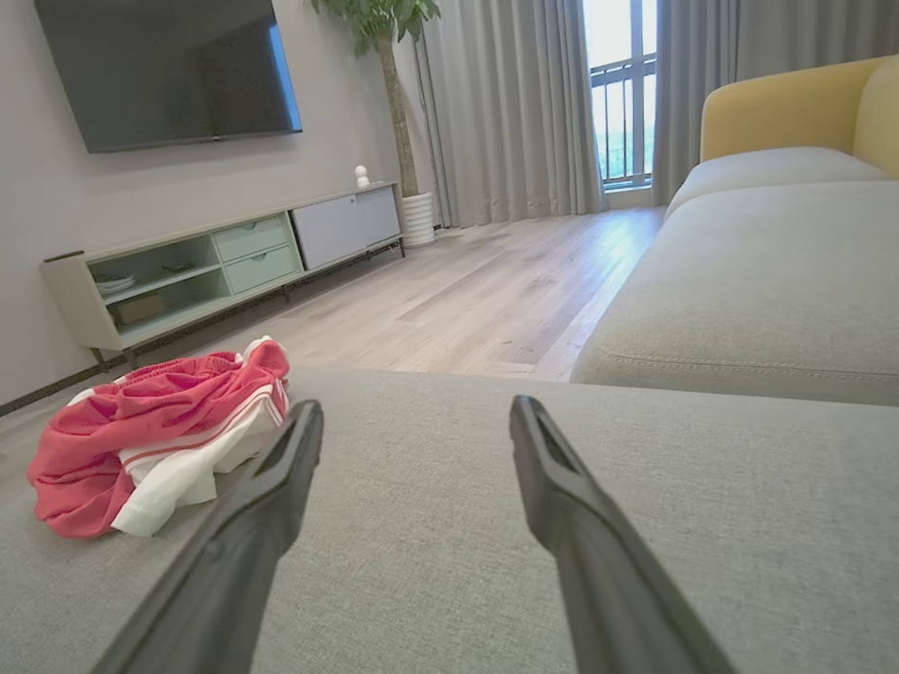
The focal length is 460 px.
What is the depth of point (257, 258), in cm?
225.2
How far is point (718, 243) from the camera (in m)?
0.772
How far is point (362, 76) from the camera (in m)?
3.189
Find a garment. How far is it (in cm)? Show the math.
Location: (165, 426)
Edges: (38, 494), (286, 395)
Span in the image = sqrt((286 - 38)**2 + (494 - 395)**2) = 267 px
True span ~ 19.9 cm
Distance = focal length * true span / span in the image = 460 * 19.9 / 267 = 34.3 cm
